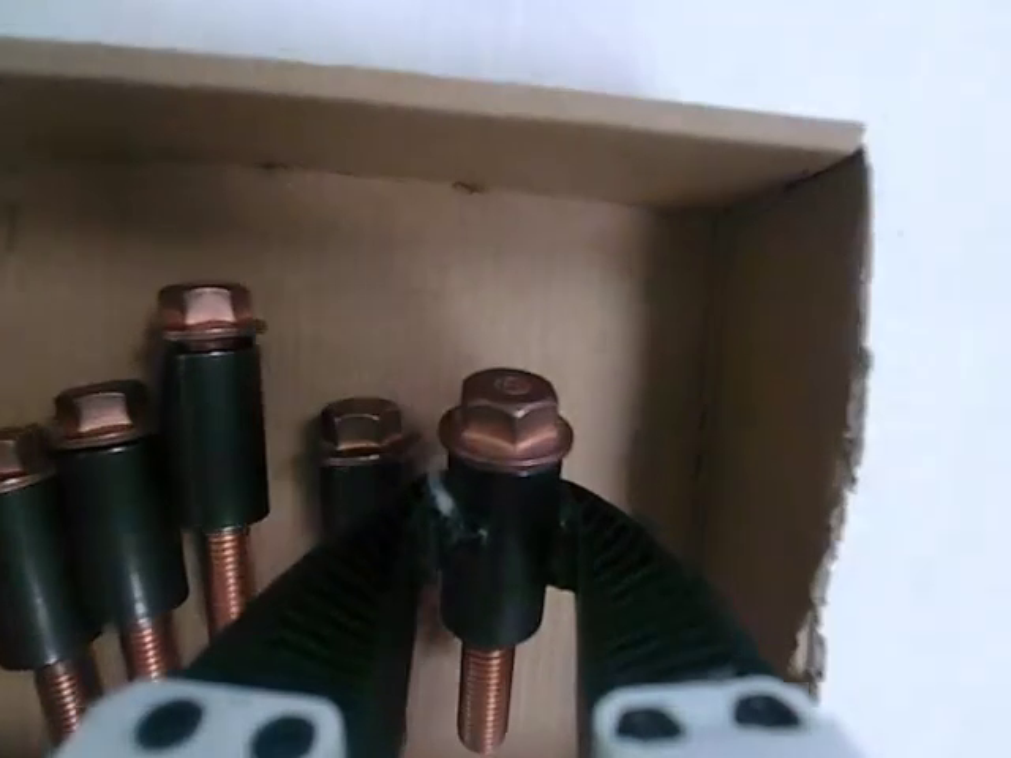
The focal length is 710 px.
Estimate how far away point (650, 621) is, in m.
0.094
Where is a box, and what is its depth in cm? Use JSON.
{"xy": [443, 141], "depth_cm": 11.9}
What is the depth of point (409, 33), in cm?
15.5
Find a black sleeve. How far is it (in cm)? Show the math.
Position in the image: (495, 567)
Edge pixels: (438, 551), (551, 561)
Size in pixels = √((551 − 438)² + (561 − 551)²) = 113 px
Actual size ≈ 2.0 cm
Distance from the camera = focal length × actual size / size in pixels = 710 × 2.0 / 113 = 12.6 cm
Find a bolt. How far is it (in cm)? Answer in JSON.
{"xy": [506, 417], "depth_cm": 11.2}
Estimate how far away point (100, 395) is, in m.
0.131
